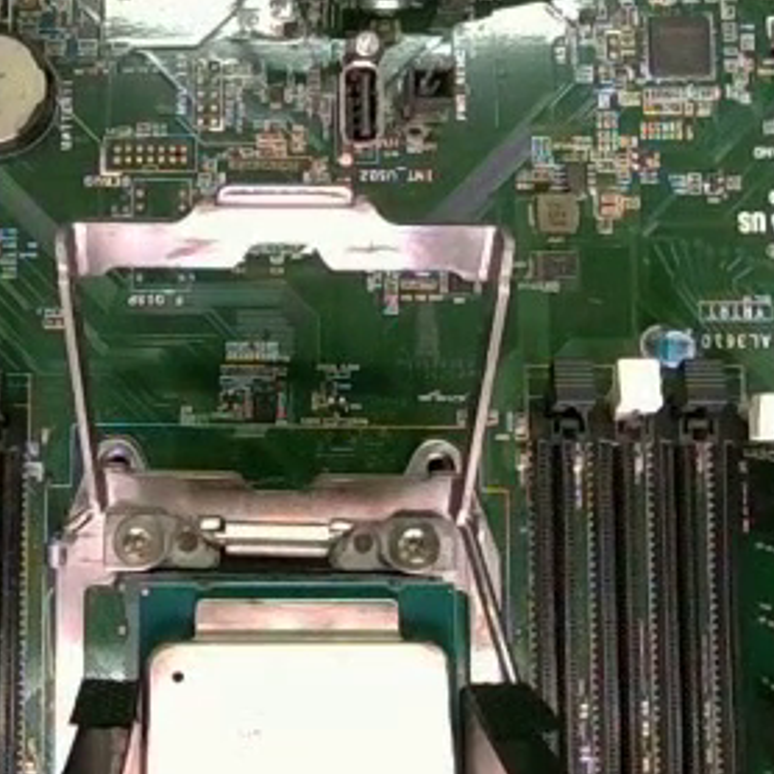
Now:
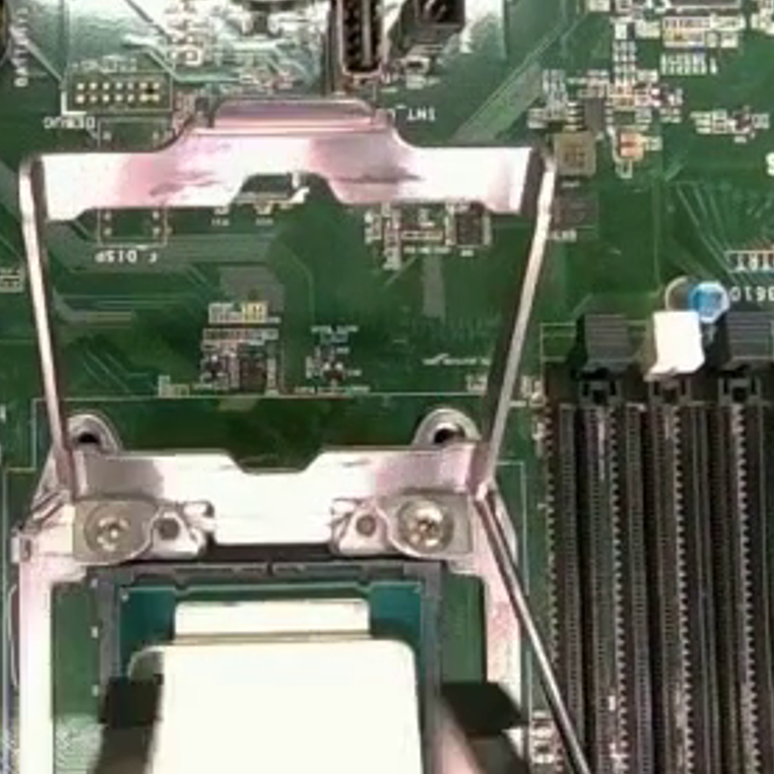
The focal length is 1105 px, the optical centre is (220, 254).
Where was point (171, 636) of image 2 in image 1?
[191, 635]
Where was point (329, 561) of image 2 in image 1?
[329, 573]
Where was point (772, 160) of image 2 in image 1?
[743, 218]
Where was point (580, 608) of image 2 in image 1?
[555, 623]
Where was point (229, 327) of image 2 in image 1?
[245, 363]
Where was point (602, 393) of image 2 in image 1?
[572, 431]
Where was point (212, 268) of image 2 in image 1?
[231, 311]
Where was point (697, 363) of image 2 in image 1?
[657, 405]
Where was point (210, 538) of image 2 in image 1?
[223, 551]
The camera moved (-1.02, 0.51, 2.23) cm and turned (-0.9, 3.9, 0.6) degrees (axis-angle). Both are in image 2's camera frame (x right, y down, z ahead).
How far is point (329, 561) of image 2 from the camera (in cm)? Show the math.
Match in image 1: (329, 573)
Lens distortion: small
Corrected for the turn = (329, 573) rotated by (0.9, -3.9, -0.6) degrees = (256, 552)
Parallax in x = 256 - 329 = -73 px
Pixels from centre = 256 - 220 = 36 px
Depth = (focal length × move right - pixels from centre × move ahead) / parallax = (1105 × (-1.02) - 36 × 2.23) / (-73) = (-1127.1 - 80.28) / (-73) = -1207.38 / (-73) = 16.5 cm
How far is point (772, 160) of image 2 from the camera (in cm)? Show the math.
Match in image 1: (743, 218)
Lens distortion: small
Corrected for the turn = (743, 218) rotated by (0.9, -3.9, -0.6) degrees = (654, 197)
Parallax in x = 654 - 772 = -118 px
Pixels from centre = 654 - 220 = 434 px
Depth = (focal length × move right - pixels from centre × move ahead) / parallax = (1105 × (-1.02) - 434 × 2.23) / (-118) = (-1127.1 - 967.82) / (-118) = -2094.92 / (-118) = 17.8 cm
